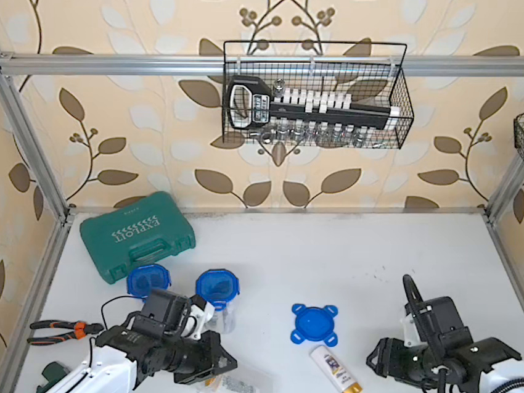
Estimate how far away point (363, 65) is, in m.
0.923
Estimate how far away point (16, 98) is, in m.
1.013
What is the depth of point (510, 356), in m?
0.598
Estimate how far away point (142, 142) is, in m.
1.117
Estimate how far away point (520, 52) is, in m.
0.933
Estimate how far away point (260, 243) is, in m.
1.223
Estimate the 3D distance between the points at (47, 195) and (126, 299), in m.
0.592
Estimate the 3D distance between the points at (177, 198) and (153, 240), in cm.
17.9
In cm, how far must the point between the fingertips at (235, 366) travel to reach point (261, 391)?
10.8
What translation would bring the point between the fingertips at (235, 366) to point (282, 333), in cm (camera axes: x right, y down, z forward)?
9.7, -3.1, 16.6
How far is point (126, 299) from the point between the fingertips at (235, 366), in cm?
22.9
